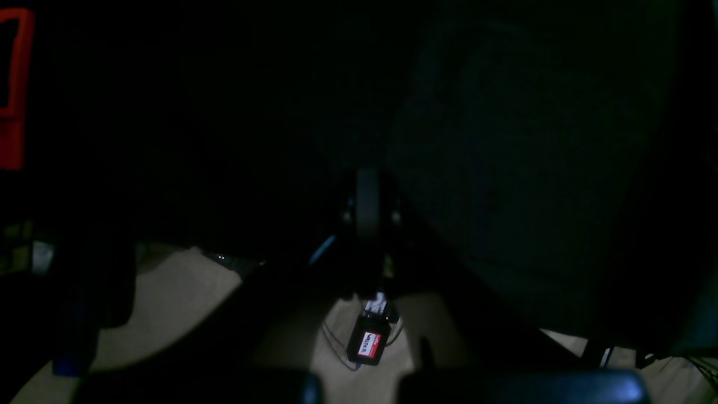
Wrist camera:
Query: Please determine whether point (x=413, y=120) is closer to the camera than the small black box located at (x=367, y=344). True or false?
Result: True.
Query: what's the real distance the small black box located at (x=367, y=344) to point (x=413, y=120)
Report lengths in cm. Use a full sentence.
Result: The small black box located at (x=367, y=344) and point (x=413, y=120) are 86.0 cm apart.
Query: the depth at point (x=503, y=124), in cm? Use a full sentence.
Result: The camera depth at point (x=503, y=124) is 14.8 cm.
